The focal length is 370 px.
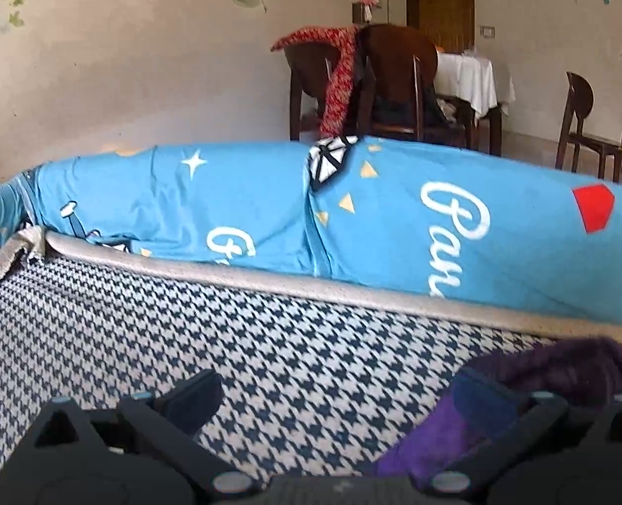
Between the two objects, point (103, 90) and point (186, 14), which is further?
point (186, 14)

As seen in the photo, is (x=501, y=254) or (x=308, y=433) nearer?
(x=308, y=433)

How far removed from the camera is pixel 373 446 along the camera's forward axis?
0.269m

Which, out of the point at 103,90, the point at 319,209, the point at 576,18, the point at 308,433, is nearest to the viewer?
the point at 308,433

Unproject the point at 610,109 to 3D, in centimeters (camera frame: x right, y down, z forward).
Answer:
(295.2, -155.4, 260.7)

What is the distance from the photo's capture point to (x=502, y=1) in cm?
286.1

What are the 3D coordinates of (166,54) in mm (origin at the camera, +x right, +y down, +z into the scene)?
(-604, -822, 1284)

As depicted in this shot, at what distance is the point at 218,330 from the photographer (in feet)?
1.345

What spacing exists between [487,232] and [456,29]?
412.6 cm

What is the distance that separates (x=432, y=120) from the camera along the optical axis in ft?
4.485

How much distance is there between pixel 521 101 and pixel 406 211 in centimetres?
376.9

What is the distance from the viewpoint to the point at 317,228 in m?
0.452

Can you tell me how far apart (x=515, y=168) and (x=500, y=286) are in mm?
141

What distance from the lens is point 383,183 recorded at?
421 mm

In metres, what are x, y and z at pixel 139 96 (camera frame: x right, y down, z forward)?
(-0.680, -0.623, 1.256)

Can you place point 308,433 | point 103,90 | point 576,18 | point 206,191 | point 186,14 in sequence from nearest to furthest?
1. point 308,433
2. point 206,191
3. point 103,90
4. point 186,14
5. point 576,18

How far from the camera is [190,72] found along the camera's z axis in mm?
1399

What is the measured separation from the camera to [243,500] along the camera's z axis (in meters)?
0.052

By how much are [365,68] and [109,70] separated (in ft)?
3.309

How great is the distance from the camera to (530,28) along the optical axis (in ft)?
9.180

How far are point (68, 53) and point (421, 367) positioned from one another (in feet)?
4.692

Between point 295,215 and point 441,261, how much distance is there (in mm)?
187

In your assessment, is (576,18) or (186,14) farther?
(576,18)
